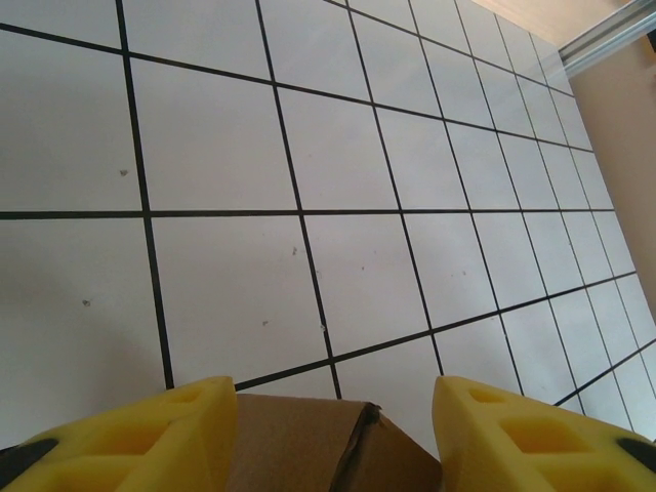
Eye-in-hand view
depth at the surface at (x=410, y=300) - 31.6 centimeters.
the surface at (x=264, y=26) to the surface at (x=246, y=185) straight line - 13.7 centimeters.
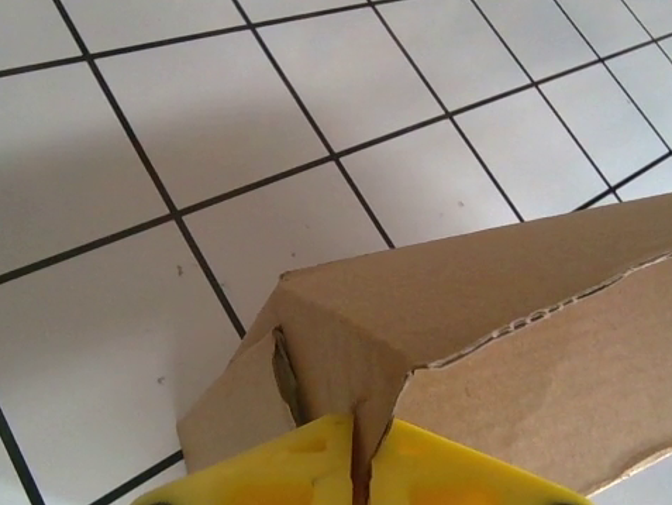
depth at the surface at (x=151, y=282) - 25.8 centimeters.
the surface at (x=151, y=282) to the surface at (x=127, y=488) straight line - 8.7 centimeters.
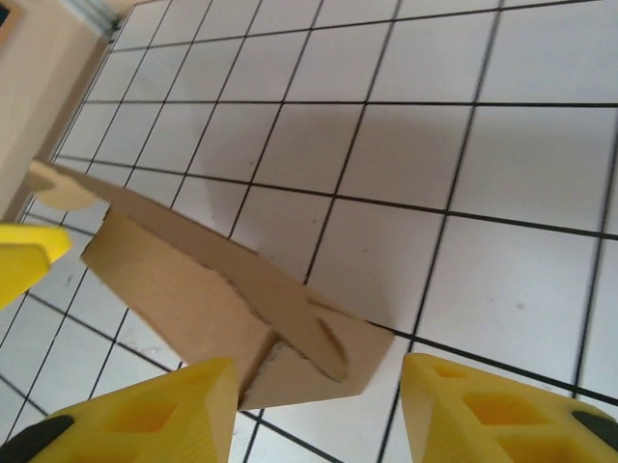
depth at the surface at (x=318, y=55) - 42.1 centimeters.
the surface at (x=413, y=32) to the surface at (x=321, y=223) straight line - 21.3 centimeters.
